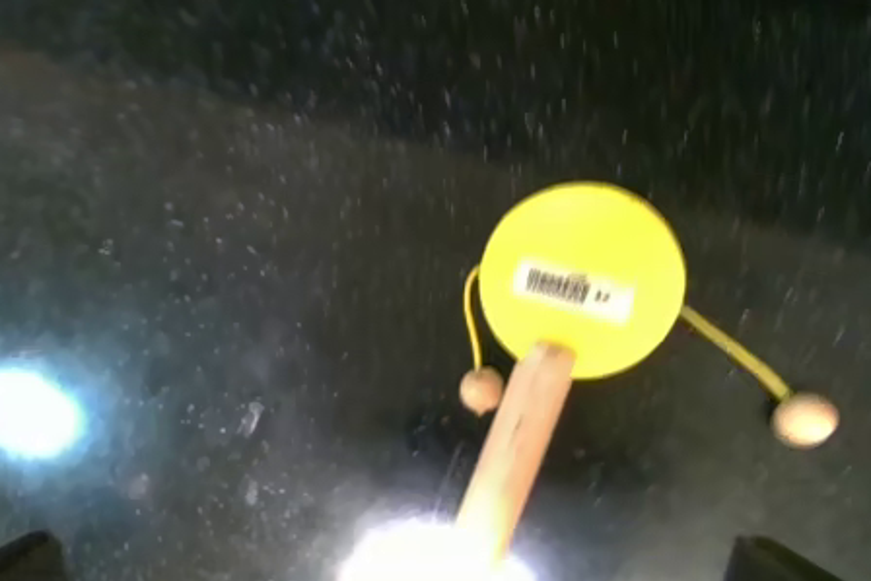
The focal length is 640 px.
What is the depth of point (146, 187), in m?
0.200
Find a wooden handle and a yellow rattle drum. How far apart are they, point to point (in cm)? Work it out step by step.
Wooden handle: at (520, 447), depth ~ 15.6 cm
Yellow rattle drum: at (584, 282), depth ~ 15.7 cm
Gap across the image ~ 4.4 cm
Depth gap = 15.7 - 15.6 = 0.1 cm
Distance = sqrt(gap across the image**2 + depth gap**2) = sqrt(4.4**2 + 0.1**2) = 4.4 cm
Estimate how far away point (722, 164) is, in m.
0.160
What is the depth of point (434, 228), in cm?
17.8
